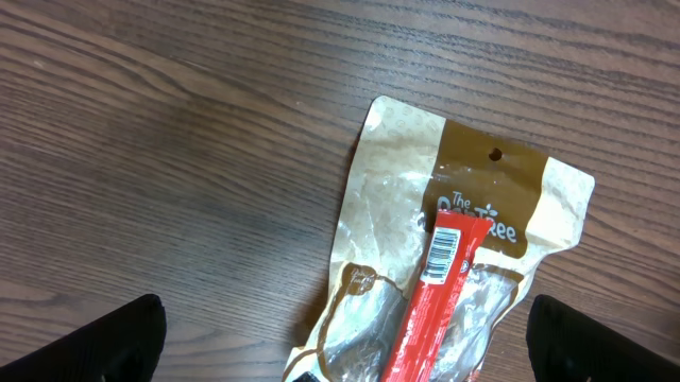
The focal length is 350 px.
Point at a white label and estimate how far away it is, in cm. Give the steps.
Location: (444, 237)
Edge pixels: (433, 283), (449, 228)
Size in pixels = √((449 - 433)² + (283 - 228)²) = 57 px
Actual size ≈ 3.3 cm
Depth = focal length × actual size / size in pixels = 350 × 3.3 / 57 = 20.3 cm
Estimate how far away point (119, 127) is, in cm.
19.0
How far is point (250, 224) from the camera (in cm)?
21.3
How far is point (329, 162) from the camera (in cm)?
20.5
